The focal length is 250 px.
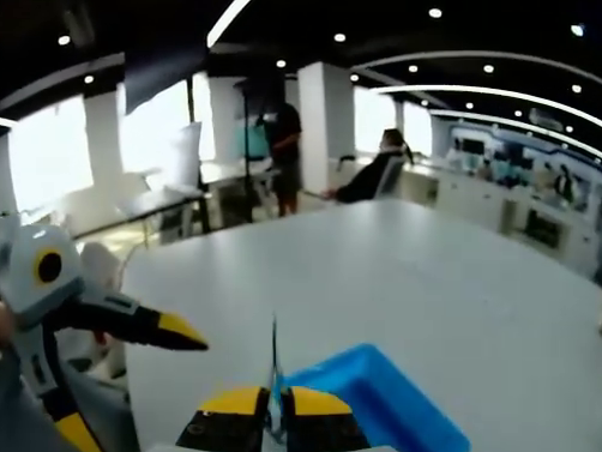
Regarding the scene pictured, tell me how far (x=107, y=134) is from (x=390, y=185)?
12.882ft

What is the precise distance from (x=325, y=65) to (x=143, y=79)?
12.295 feet

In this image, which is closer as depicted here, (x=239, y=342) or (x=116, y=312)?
(x=116, y=312)

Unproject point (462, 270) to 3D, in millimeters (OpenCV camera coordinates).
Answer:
(398, 92, 528)

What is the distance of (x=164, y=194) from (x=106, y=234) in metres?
3.309

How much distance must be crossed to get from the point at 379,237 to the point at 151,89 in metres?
0.927

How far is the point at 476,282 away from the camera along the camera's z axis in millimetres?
474

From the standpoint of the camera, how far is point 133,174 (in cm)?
330.8

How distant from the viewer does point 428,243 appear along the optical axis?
0.679 m

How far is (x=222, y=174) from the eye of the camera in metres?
2.390

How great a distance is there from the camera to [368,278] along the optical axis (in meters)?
0.503

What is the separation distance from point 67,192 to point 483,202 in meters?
5.479

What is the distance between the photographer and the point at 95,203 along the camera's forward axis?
3045mm

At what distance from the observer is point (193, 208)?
2.174m

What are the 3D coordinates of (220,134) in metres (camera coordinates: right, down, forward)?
(-1.293, -1.549, 3.898)

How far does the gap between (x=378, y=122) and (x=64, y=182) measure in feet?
19.111

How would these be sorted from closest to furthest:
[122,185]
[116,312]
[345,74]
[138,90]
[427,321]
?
[116,312] → [427,321] → [138,90] → [122,185] → [345,74]

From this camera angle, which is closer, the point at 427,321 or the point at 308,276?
the point at 427,321

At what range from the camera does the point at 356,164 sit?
3550 mm

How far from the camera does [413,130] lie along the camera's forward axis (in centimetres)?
530.7

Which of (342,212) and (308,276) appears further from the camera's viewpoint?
(342,212)

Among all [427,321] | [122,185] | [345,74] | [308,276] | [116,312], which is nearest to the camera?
[116,312]

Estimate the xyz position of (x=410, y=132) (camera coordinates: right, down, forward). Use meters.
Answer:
(2.564, -2.228, 5.279)
